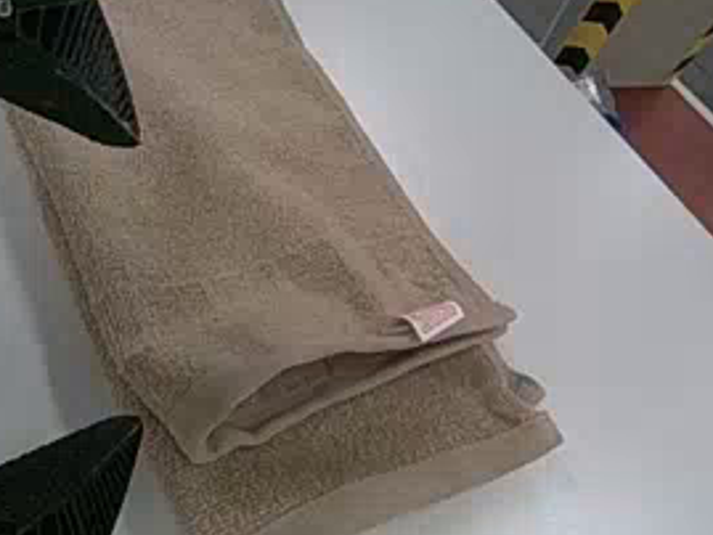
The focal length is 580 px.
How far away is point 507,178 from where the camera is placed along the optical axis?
1.254 feet

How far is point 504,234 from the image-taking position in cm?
34.7

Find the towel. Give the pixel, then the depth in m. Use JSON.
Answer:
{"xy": [231, 202], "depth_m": 0.278}

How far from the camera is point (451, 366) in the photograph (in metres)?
0.258

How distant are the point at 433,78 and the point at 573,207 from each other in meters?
0.141

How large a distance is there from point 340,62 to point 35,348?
0.274 metres

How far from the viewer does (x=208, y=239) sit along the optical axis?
0.846ft

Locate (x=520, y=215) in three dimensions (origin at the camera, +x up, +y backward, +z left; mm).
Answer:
(33, -363, -104)

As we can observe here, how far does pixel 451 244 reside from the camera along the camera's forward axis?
0.327m

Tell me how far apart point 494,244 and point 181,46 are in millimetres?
216

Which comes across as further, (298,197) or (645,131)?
(645,131)

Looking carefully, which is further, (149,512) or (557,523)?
(557,523)

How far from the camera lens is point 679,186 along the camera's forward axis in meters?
2.252

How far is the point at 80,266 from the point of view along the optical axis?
233 millimetres

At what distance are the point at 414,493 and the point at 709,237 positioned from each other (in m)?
0.335

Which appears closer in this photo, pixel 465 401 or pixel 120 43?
pixel 465 401

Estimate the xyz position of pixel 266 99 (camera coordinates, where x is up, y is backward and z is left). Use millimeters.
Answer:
(97, -334, 52)

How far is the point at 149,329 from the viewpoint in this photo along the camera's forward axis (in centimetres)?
21.9
